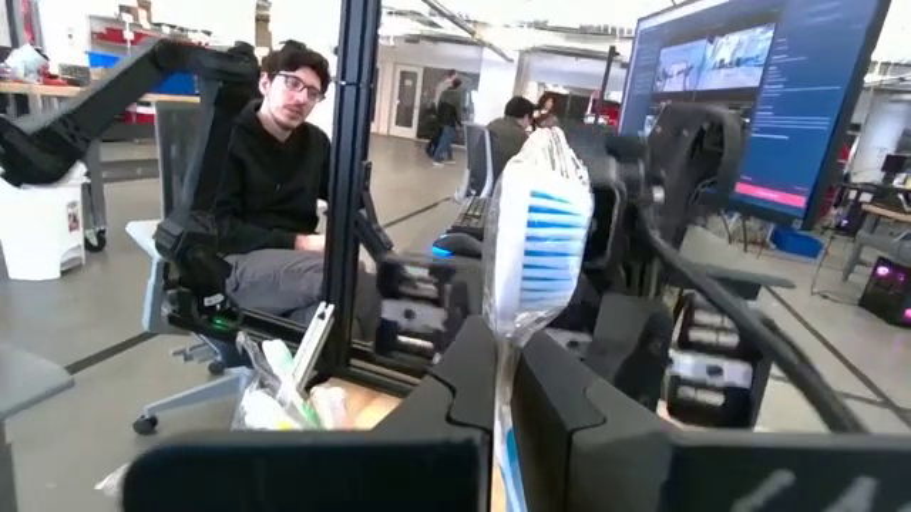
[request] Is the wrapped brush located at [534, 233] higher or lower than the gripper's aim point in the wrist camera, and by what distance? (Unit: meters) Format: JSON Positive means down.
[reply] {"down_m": -0.029}
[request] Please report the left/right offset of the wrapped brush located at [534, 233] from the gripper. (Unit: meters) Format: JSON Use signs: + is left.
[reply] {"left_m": -0.005}
